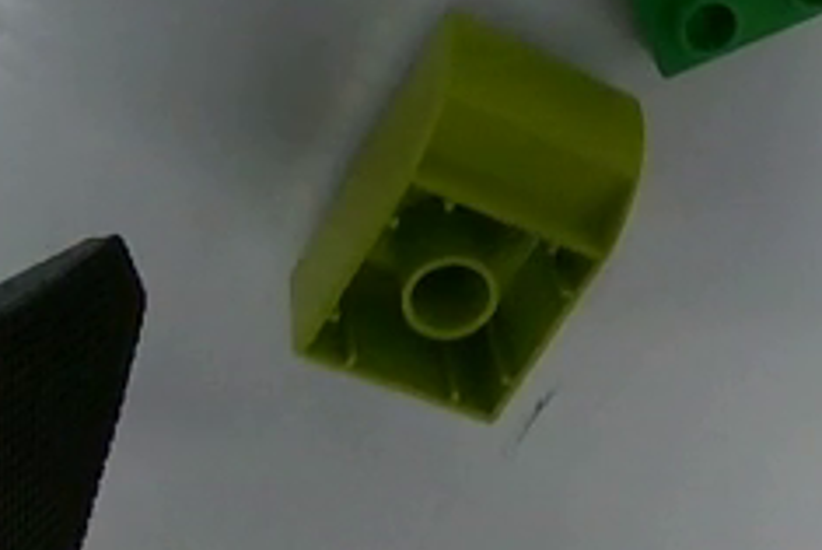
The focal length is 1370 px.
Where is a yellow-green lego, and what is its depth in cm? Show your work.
Pixel: (480, 204)
Edges: (385, 383), (562, 61)
Span in the image = √((562 − 385)² + (383 − 61)²) = 367 px
Physical span ≈ 5.0 cm
Depth = focal length × physical span / span in the image = 1370 × 5.0 / 367 = 18.7 cm
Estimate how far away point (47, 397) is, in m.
0.124
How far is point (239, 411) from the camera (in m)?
0.212
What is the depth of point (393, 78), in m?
0.191
